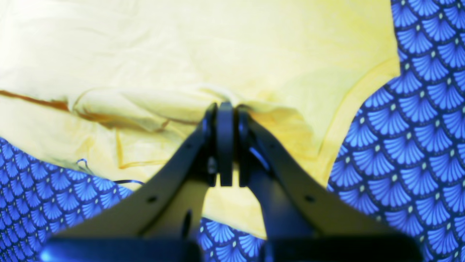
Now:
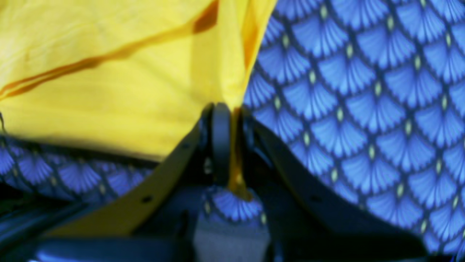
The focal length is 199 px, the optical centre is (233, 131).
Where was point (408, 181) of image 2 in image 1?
out of view
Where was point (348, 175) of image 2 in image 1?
out of view
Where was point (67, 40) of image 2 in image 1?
out of view
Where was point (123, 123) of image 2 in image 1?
out of view
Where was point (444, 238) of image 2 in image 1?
out of view
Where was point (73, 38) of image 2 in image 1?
out of view
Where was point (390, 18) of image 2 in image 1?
out of view
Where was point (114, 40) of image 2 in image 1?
out of view
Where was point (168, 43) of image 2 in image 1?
out of view
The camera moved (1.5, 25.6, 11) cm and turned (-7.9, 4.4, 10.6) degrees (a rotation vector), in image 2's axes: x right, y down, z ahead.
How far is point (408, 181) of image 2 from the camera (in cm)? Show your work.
Match in image 1: out of view, so can't triangulate
Estimated depth ≈ 12.4 cm
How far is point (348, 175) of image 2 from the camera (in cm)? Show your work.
Match in image 1: out of view, so can't triangulate
Estimated depth ≈ 12.8 cm
